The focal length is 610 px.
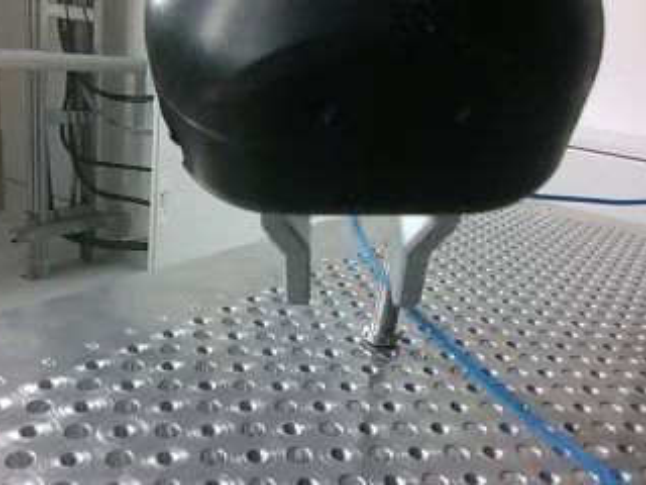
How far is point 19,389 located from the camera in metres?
0.212

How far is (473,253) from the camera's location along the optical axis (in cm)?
46.2

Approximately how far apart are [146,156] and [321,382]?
1.825 m

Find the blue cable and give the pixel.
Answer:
(463, 358)

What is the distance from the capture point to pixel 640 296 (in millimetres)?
418

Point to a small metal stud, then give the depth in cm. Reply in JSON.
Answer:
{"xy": [384, 330], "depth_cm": 28.6}

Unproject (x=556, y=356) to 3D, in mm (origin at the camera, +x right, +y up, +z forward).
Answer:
(115, -56, 305)

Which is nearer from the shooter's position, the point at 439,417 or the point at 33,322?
the point at 439,417

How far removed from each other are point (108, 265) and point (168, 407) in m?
1.962

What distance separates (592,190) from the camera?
108.9 cm

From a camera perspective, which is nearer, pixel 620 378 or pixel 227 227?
pixel 620 378

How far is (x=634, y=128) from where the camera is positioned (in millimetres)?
1252

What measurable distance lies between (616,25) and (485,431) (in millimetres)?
1239

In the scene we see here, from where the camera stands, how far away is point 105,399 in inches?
8.43

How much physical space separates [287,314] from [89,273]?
182.9 centimetres

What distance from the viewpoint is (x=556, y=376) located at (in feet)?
0.928

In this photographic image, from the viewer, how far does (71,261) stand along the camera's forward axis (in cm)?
205.4

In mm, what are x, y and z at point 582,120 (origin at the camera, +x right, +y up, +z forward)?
(536, 252, 1298)

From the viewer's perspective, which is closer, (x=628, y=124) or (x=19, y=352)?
(x=19, y=352)
